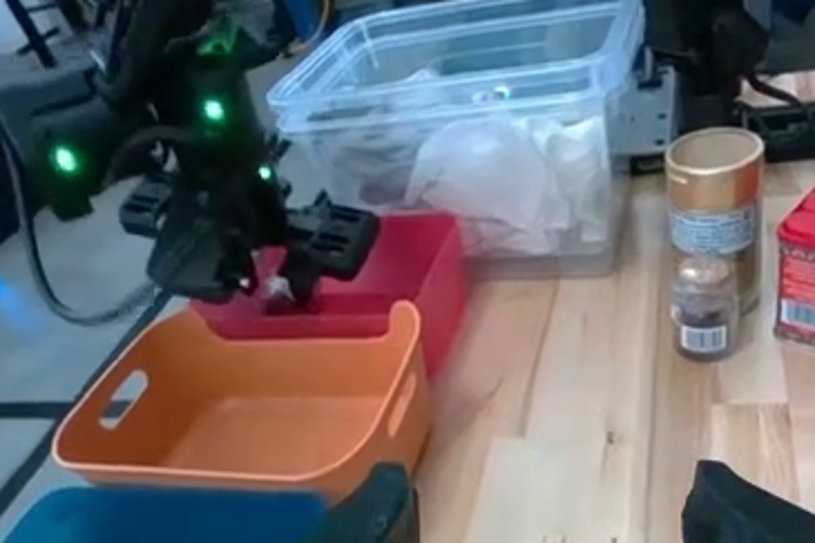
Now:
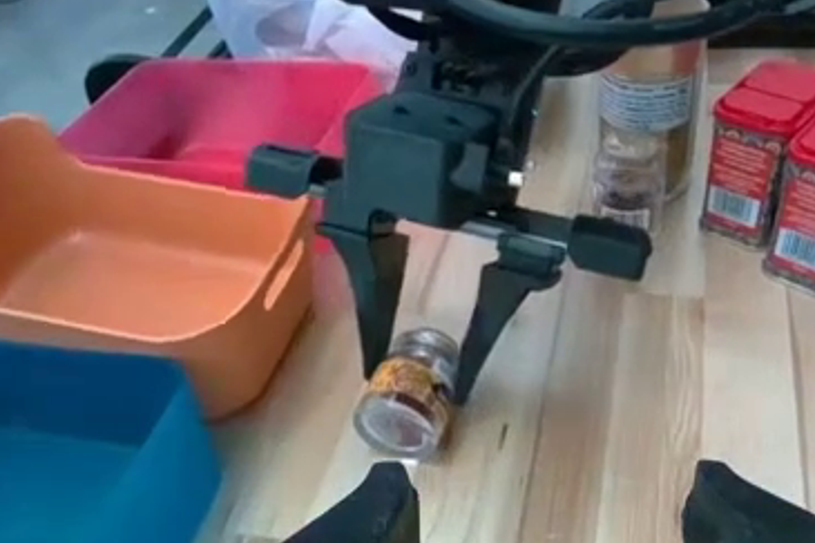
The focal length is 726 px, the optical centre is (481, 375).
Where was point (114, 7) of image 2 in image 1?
hidden
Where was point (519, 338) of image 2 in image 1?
[617, 454]
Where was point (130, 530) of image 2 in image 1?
out of view
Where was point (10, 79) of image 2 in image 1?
[106, 230]
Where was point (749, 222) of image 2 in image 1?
out of view
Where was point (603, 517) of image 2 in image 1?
out of view
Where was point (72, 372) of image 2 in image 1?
[225, 513]
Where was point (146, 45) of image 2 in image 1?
hidden
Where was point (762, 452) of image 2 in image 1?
out of view
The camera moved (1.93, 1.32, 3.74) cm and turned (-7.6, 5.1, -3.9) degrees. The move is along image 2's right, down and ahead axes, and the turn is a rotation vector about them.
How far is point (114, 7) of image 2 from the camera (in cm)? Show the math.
Match in image 1: hidden, so can't triangulate
Depth by eye ≈ 322.1 cm
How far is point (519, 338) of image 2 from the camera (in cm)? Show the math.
Match in image 1: (617, 454)
Lens distortion: small
Corrected for the turn = (617, 454) rotated by (7.6, -5.1, 3.9) degrees = (548, 364)
Disparity in x = 548 - 519 = 29 px
Pixels from centre = 548 - 481 = 67 px
Depth = (focal length * move right - pixels from centre * move ahead) / disparity = (726 * 1.93 - 67 * 3.74) / 29 = (1401.18 - 250.58) / 29 = 1150.6 / 29 = 39.7 cm
